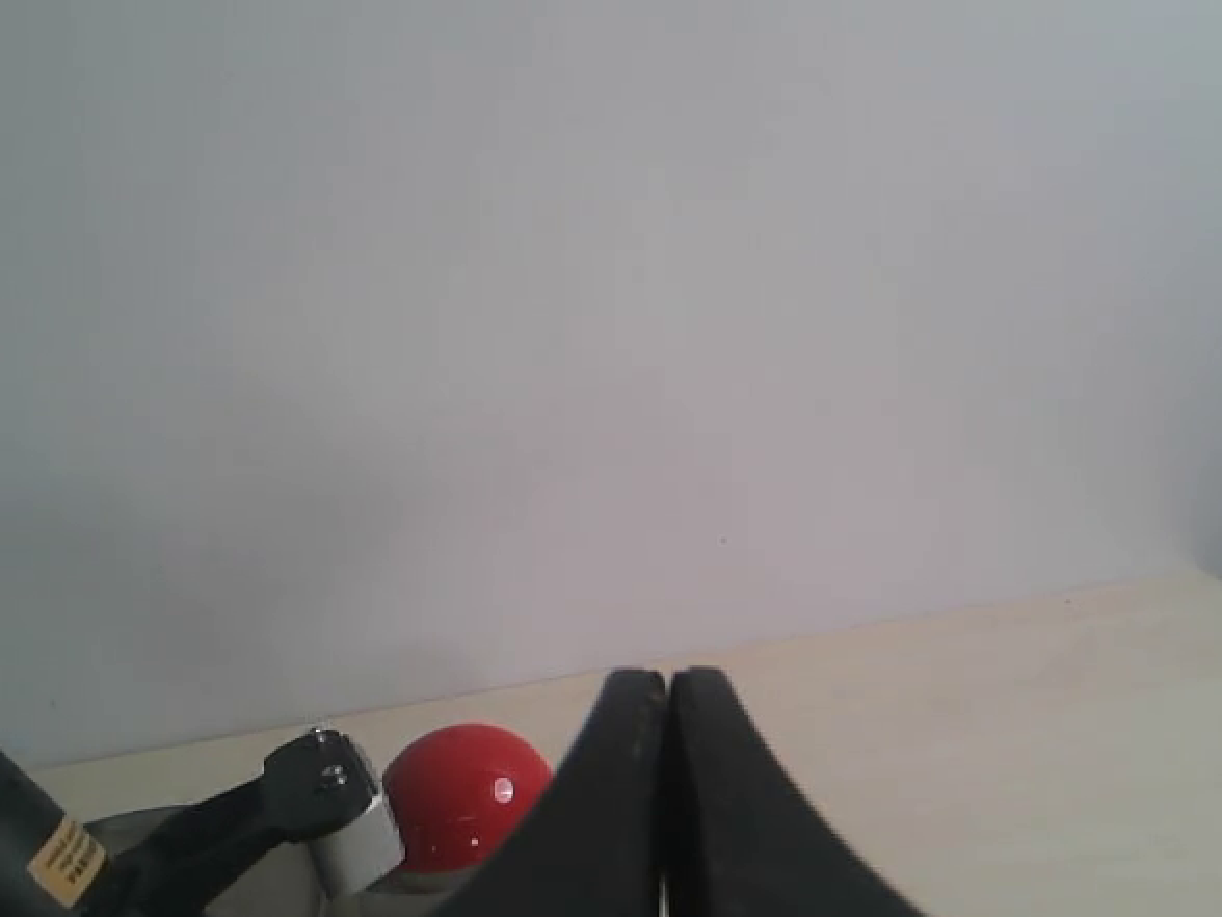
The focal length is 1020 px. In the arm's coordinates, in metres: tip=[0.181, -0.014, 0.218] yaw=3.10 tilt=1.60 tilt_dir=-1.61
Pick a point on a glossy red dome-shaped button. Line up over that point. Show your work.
Glossy red dome-shaped button: pixel (468, 797)
Spot straight below the gripper: below the picture
Error right in the picture ≈ -0.119 m
Error up in the picture ≈ 0.295 m
Picture right, in the arm's axes = (cos(yaw), sin(yaw)) = (cos(3.10), sin(3.10)) = (-0.999, 0.042)
Picture up, in the arm's axes = (-sin(yaw), cos(yaw)) = (-0.042, -0.999)
Move = error right * picture right + error up * picture up = -0.119 * (-0.999, 0.042) + 0.295 * (-0.042, -0.999) = (0.106, -0.300) m
Target = tip + move = (0.181, -0.014) + (0.106, -0.300) = (0.287, -0.314) m
Distance to move = sqrt(0.106^2 + (-0.300)^2) = 0.318 m
Lined up already (within 0.02 m)? 0.318 >= 0.02, so no
